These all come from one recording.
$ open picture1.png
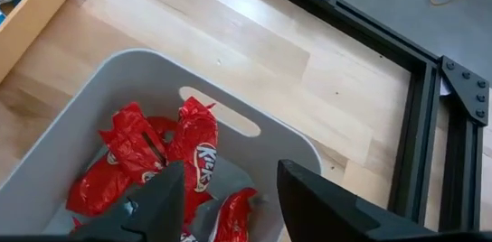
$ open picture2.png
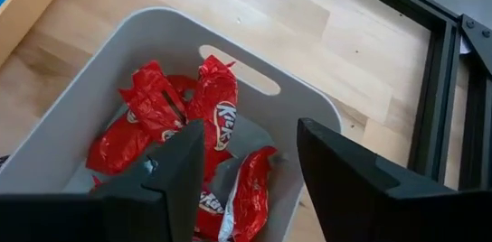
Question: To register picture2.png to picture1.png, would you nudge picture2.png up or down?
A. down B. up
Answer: A.

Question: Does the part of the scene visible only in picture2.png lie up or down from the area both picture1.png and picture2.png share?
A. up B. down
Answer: B.

